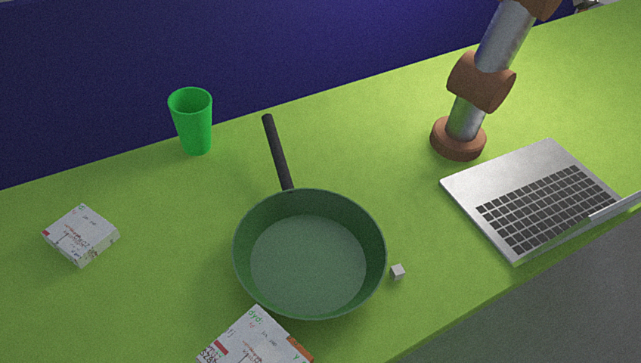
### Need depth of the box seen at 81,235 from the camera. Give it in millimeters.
726 millimetres

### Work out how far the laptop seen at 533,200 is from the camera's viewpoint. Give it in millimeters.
872 millimetres

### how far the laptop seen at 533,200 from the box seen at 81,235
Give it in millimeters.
777 millimetres

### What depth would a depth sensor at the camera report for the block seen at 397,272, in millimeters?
740 millimetres

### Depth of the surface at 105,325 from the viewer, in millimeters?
663 millimetres

